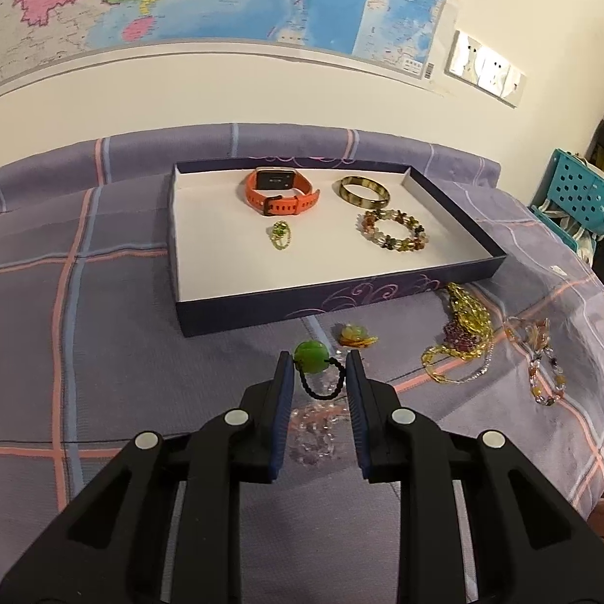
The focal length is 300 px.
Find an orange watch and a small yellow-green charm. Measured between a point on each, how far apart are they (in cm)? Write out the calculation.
Orange watch: pixel (262, 178), depth: about 28.8 cm
Small yellow-green charm: pixel (310, 356), depth: about 12.6 cm
Difference in the image plane: about 14.9 cm
Depth difference = 28.8 - 12.6 = 16.2 cm
Distance = sqrt(difference in the image plane^2 + depth difference^2) = sqrt(14.9^2 + 16.2^2) = 22.0 cm
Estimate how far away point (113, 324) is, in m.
0.158
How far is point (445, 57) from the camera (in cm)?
35.6
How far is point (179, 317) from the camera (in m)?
0.153
